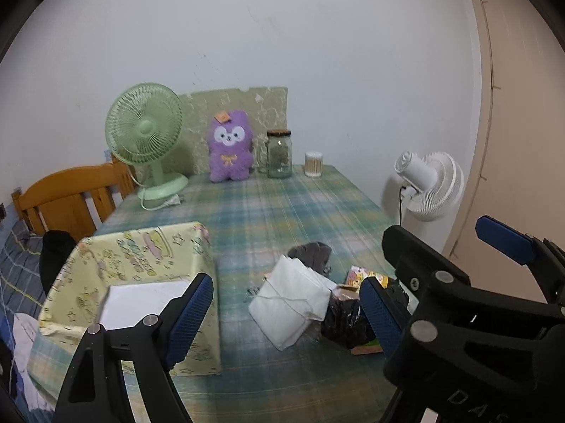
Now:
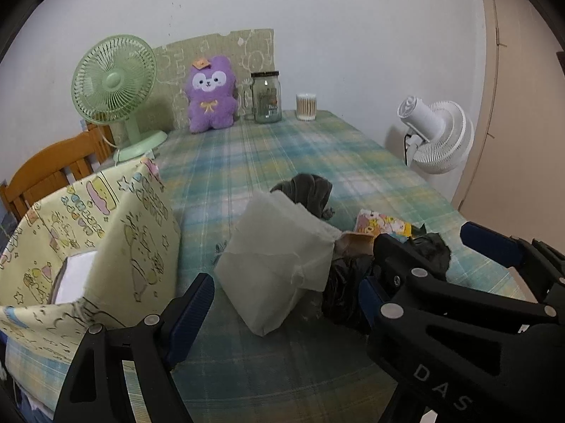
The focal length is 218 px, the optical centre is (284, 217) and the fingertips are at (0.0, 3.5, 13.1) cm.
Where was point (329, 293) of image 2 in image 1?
[326, 321]
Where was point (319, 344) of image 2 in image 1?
[319, 355]
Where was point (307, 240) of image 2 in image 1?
[314, 291]
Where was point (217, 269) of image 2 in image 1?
[251, 306]
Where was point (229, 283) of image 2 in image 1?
[259, 316]
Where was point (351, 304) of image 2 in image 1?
[339, 328]
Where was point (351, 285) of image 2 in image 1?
[339, 316]
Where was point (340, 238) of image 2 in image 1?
[335, 289]
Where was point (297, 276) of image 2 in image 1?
[307, 312]
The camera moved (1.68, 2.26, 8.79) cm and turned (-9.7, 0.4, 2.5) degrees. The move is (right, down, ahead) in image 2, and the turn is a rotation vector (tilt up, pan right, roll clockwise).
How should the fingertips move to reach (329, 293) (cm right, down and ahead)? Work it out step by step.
Same point in image 1: (326, 321)
Lens distortion: too large to triangulate
Depth ≈ 12.2 cm
Right of the camera ≈ 2.6 cm
Down from the camera ≈ 4.5 cm
Offset = (right, down, depth) - fingertips = (2.6, 4.5, 12.2) - (0.0, 3.5, 13.1) = (2.6, 1.0, -0.9) cm
Would the fingertips close on that exact spot? maybe
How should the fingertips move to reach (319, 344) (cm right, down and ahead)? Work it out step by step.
Same point in image 1: (319, 355)
Lens distortion: too large to triangulate
Depth ≈ 13.7 cm
Right of the camera ≈ 2.5 cm
Down from the camera ≈ 9.1 cm
Offset = (right, down, depth) - fingertips = (2.5, 9.1, 13.7) - (0.0, 3.5, 13.1) = (2.5, 5.6, 0.6) cm
Would the fingertips close on that exact spot? no
